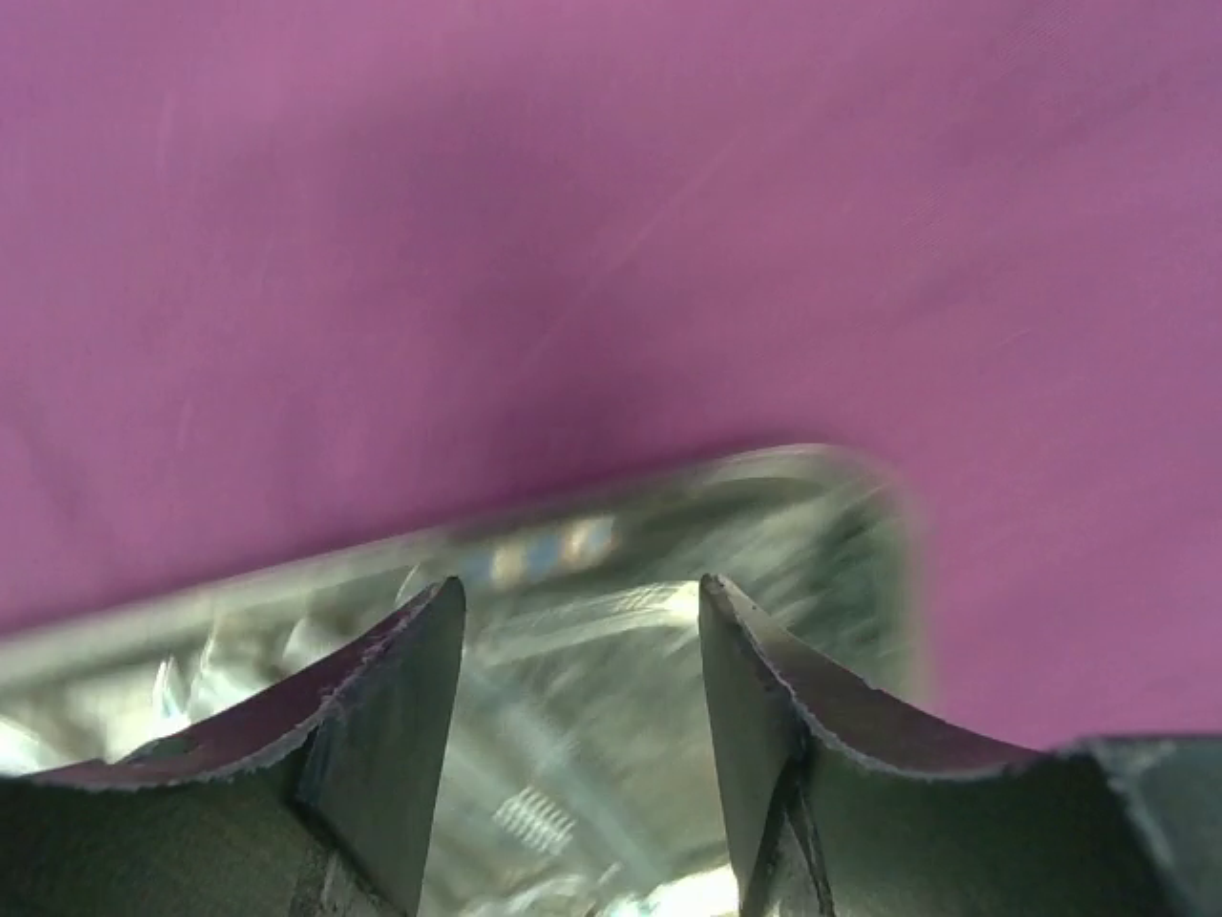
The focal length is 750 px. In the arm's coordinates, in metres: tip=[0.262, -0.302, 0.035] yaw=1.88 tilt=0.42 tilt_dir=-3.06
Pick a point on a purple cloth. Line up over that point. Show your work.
Purple cloth: at (358, 272)
Going straight down, the gripper lands at: (577, 544)
Gap right in the image ≈ -0.039 m
Gap up in the image ≈ 0.059 m
Image right, in the arm's axes = (cos(yaw), sin(yaw)) = (cos(1.88), sin(1.88)) = (-0.304, 0.953)
Image up, in the arm's axes = (-sin(yaw), cos(yaw)) = (-0.953, -0.304)
Move = gap right × image right + gap up × image up = -0.039 × (-0.304, 0.953) + 0.059 × (-0.953, -0.304) = (-0.044, -0.055) m
Target = tip + move = (0.262, -0.302) + (-0.044, -0.055) = (0.218, -0.357) m
Distance to move = √((-0.044)² + (-0.055)²) = 0.070 m
Lined up before the move (within 0.02 m)? 0.070 ≥ 0.02, so no
